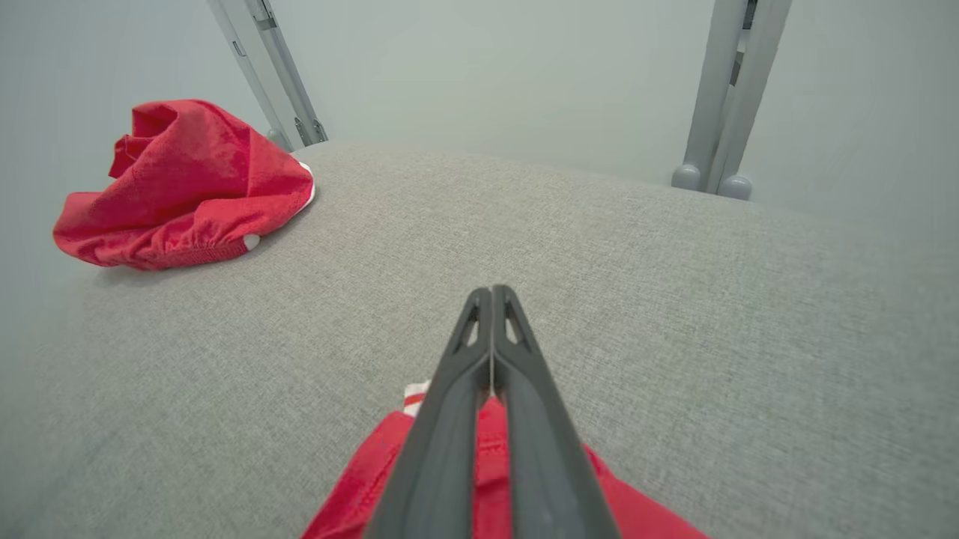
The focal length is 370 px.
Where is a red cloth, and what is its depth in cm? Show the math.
Location: (211, 188)
Edges: (136, 267), (244, 123)
Size in the image = √((244 - 136)² + (267 - 123)²) = 180 px
Real size ≈ 15.6 cm
Depth = focal length × real size / size in the image = 370 × 15.6 / 180 = 32.1 cm
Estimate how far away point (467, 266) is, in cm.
25.5
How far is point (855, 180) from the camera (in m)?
0.456
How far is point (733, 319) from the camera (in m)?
0.193
